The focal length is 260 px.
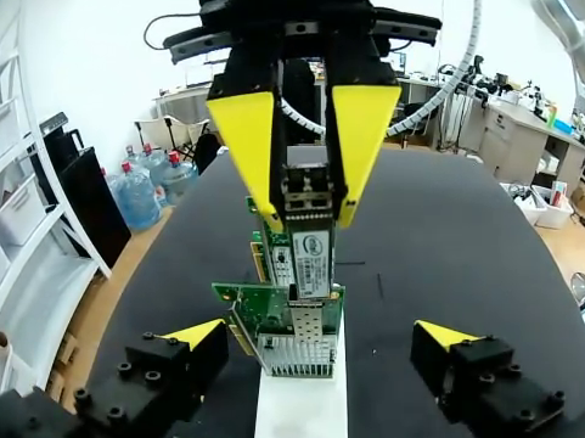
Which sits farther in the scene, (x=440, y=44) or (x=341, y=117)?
(x=440, y=44)

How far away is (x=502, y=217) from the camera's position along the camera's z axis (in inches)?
14.23

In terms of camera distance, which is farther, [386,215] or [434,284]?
[386,215]

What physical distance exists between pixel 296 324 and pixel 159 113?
2.929 m

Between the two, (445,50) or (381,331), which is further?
(445,50)

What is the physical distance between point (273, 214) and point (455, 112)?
2.571 metres

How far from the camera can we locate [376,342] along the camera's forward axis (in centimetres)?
22.9

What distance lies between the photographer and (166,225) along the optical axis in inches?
16.28

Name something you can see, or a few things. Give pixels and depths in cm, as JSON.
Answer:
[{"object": "silver optical module", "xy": [309, 209], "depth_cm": 9.5}]

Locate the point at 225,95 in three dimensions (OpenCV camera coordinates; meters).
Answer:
(-0.030, -0.054, 0.101)

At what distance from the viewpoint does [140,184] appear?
1.517m

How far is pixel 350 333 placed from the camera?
24.0 cm

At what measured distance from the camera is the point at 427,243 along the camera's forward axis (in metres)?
0.330

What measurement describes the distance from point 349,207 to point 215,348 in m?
0.081

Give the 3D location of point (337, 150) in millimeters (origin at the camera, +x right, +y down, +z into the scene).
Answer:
(18, -28, 99)

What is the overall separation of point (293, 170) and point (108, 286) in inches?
66.65

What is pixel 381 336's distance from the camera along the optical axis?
0.767ft

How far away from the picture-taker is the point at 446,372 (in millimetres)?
61
